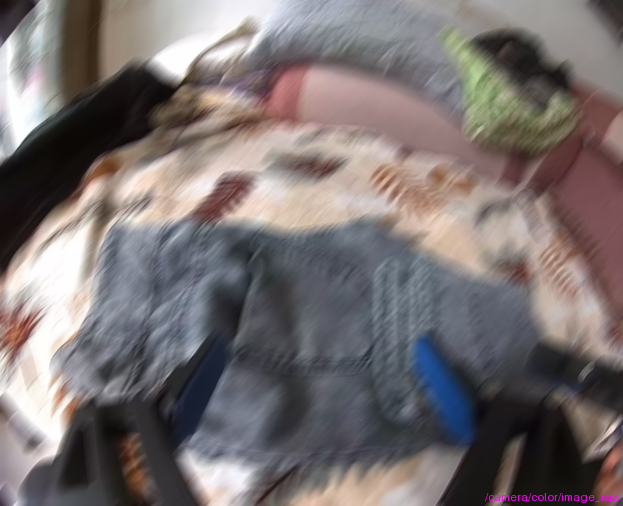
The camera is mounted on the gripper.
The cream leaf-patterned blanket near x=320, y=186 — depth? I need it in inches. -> ~14.7 inches.
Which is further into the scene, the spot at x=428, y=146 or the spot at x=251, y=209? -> The spot at x=428, y=146.
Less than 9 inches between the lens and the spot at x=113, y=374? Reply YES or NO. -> YES.
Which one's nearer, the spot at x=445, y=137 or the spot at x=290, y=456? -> The spot at x=290, y=456.
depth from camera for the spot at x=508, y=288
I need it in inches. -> ~10.4 inches.
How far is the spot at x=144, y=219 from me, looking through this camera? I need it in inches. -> ~10.4 inches.
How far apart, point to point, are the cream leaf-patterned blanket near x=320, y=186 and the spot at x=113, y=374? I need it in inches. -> ~13.4 inches.
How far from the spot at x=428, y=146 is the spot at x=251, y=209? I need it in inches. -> ~21.1 inches.
